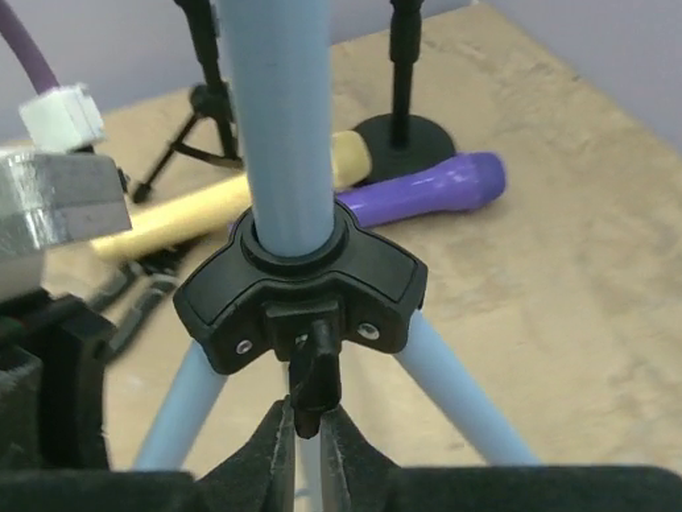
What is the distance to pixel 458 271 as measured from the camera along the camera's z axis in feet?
1.530

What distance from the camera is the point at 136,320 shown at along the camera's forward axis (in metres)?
0.434

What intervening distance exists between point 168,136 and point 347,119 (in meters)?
0.184

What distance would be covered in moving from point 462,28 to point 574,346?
432 millimetres

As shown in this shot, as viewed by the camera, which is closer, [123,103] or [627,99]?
[627,99]

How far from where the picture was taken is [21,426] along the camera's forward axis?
161 millimetres

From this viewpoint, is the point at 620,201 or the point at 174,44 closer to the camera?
the point at 620,201

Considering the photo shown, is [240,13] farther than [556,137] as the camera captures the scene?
No

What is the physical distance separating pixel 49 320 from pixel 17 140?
0.529 meters

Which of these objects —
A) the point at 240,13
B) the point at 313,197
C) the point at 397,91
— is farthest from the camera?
the point at 397,91

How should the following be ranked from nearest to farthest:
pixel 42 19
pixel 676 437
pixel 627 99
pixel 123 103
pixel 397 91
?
1. pixel 676 437
2. pixel 397 91
3. pixel 42 19
4. pixel 627 99
5. pixel 123 103

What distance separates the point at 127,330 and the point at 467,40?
1.638 feet

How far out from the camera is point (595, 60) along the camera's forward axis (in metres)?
0.602

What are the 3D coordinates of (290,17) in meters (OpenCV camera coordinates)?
(-0.008, -0.038, 0.093)

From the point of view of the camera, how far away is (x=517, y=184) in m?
0.526

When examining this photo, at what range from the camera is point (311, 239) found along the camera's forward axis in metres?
0.136

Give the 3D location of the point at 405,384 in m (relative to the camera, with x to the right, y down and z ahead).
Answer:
(0.045, 0.091, 0.404)

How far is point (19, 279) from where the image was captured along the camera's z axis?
17.0 cm

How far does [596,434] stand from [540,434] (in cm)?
3.7

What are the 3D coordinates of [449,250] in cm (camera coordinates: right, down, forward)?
(8.9, -0.5, 48.0)

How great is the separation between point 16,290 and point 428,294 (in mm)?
327

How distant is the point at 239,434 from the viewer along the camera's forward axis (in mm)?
384

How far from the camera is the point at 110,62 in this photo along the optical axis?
0.598m
